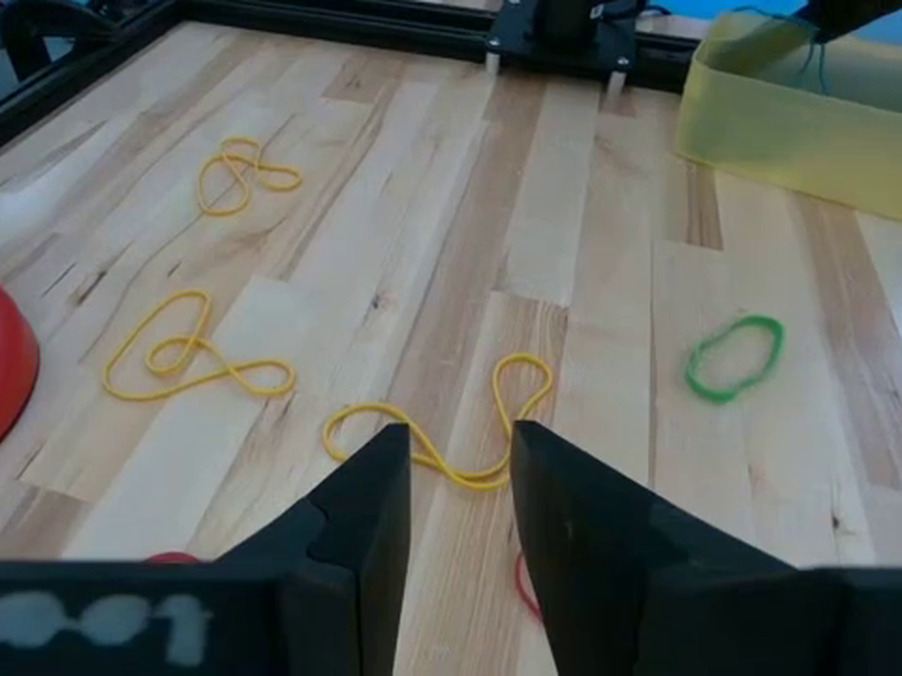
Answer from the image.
What advance is still needed to bring the fingertips level with the yellow bin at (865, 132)?
Options: 9.6 cm | 5.4 cm | 31.0 cm | 17.3 cm
=> 31.0 cm
Looking through the gripper camera, what's the vertical distance between the gripper's aim line and the yellow bin?
Options: up by 5.2 cm | down by 5.2 cm
=> up by 5.2 cm
Work out how far left or right the yellow bin is from the claw.
Options: left by 27.6 cm | right by 27.6 cm
=> right by 27.6 cm
